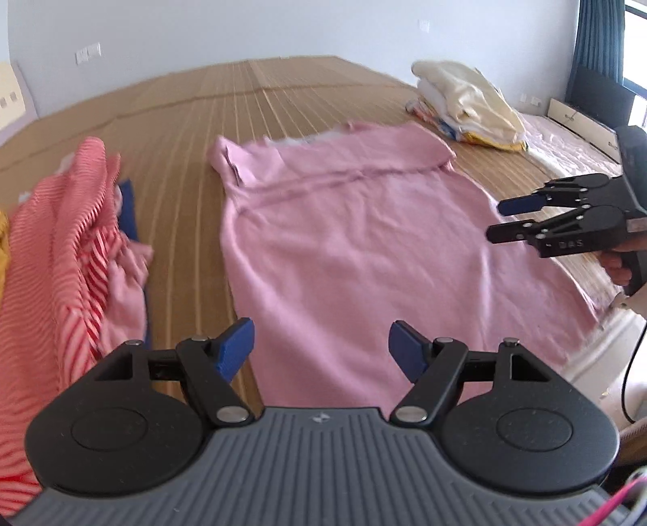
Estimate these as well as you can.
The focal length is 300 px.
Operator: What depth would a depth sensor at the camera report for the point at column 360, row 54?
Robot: approximately 156.7cm
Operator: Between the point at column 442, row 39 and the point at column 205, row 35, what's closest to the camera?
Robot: the point at column 205, row 35
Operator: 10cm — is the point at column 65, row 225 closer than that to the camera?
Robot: no
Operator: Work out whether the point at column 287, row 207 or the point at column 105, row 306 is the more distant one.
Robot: the point at column 287, row 207
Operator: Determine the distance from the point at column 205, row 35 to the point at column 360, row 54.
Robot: approximately 93.4cm
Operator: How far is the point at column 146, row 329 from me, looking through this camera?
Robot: approximately 22.3cm
